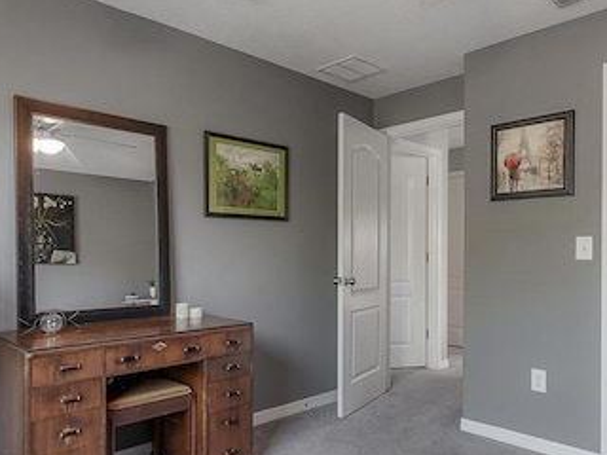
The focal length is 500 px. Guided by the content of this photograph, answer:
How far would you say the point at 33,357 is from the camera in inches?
71.9

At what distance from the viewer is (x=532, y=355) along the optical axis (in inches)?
114

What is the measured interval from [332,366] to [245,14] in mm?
2490

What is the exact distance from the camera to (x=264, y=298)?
11.1 feet

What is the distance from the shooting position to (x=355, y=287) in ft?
11.6

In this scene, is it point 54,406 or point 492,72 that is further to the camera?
point 492,72

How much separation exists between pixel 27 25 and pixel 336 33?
1.63m

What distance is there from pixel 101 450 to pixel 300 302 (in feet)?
6.12

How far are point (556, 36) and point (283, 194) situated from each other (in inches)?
74.1

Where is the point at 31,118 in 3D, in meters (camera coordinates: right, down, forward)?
(-1.29, -0.50, 2.43)

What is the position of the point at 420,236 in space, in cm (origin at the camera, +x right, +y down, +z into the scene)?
(122, 11, 527)

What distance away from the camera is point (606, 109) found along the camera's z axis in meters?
2.73

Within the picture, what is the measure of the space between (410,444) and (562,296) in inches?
48.5

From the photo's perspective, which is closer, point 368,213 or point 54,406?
point 54,406

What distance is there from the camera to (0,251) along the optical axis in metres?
2.30

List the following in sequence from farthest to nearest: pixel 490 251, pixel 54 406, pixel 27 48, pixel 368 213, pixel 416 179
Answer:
pixel 416 179
pixel 368 213
pixel 490 251
pixel 27 48
pixel 54 406

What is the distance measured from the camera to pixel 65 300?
8.10 feet

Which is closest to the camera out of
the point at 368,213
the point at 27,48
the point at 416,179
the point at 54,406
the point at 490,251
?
the point at 54,406

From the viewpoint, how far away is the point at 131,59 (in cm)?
285

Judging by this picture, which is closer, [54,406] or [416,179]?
[54,406]

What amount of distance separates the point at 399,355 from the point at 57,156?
3772 millimetres

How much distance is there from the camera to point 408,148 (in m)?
4.98

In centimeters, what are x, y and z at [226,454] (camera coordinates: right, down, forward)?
(-39, 115, 243)
